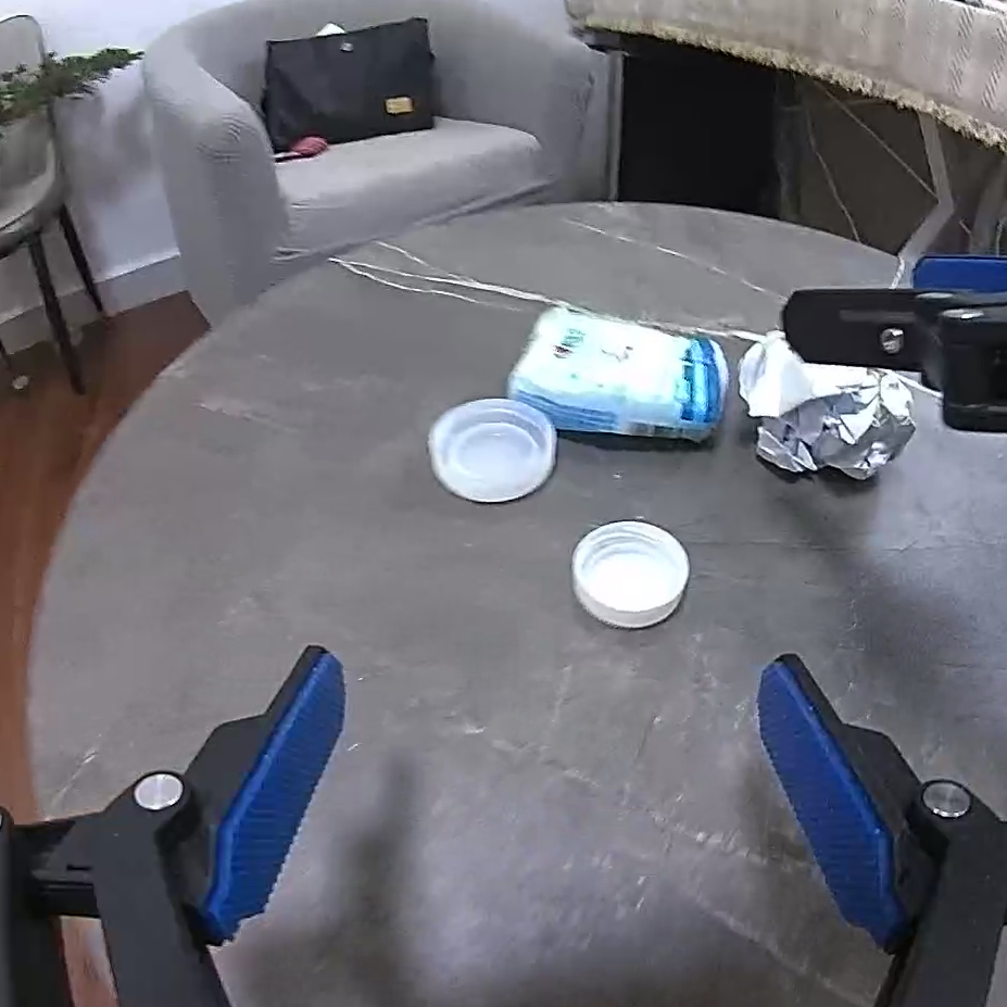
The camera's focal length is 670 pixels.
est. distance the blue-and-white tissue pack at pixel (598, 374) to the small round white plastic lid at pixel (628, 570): 7.5 cm
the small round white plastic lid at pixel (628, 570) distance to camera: 18.0 cm
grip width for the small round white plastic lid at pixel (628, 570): 3.2 cm
